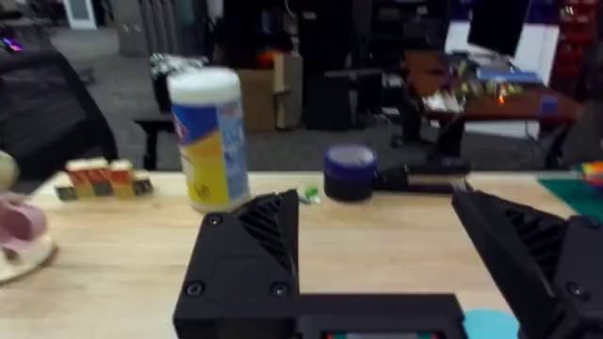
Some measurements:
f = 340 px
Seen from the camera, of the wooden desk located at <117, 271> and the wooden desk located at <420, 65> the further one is the wooden desk located at <420, 65>.
